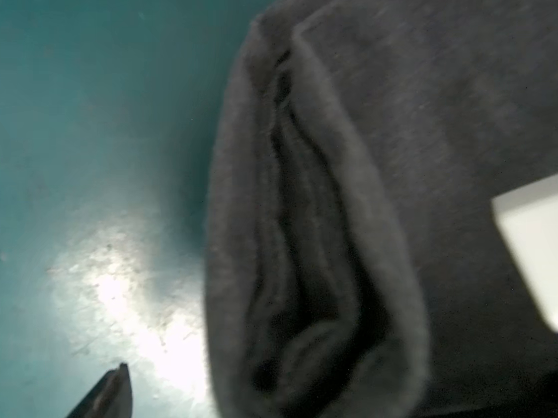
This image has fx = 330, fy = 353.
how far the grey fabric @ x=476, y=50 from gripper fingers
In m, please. 0.131 meters
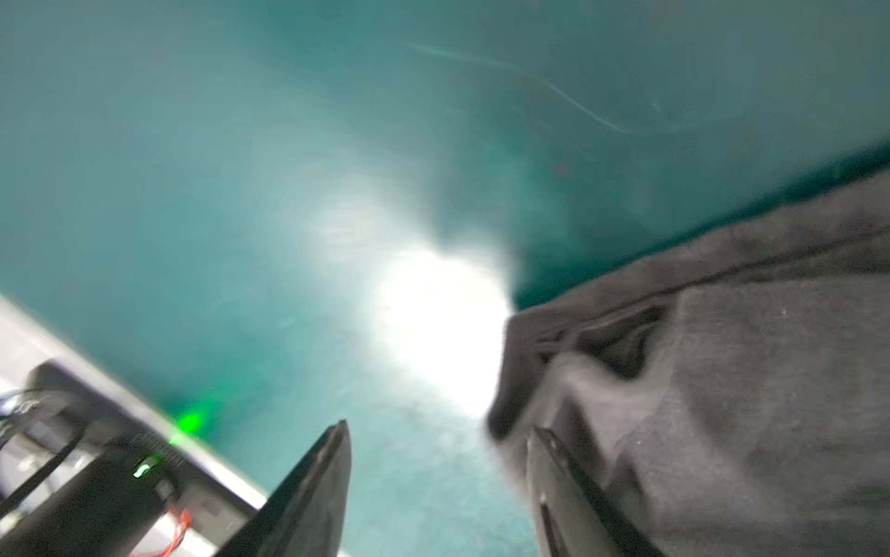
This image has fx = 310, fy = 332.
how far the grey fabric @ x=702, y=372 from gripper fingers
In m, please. 0.118 meters
